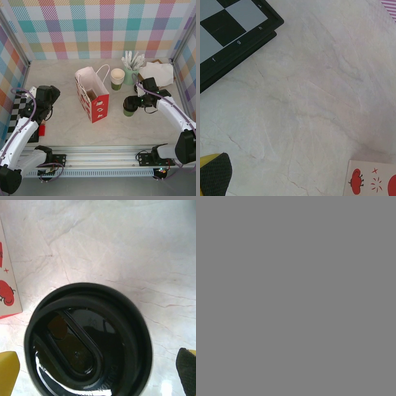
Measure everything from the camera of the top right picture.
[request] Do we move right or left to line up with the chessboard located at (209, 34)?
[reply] Left.
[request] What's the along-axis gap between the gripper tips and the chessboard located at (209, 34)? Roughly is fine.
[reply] 17 cm.
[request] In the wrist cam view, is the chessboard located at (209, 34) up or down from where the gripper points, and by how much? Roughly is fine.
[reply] Up: 4 cm.
